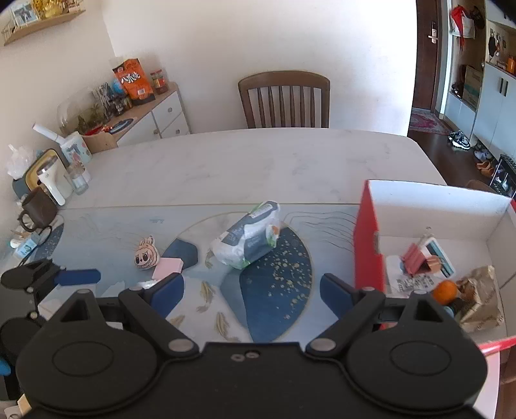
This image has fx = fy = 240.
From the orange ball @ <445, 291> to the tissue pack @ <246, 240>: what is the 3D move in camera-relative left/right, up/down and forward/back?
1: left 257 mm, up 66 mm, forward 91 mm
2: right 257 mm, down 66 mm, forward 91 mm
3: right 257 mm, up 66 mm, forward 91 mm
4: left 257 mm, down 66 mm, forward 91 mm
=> 1
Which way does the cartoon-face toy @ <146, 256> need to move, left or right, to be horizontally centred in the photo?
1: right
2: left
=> 1
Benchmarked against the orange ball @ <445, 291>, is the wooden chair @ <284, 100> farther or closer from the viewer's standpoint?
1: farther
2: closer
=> 1
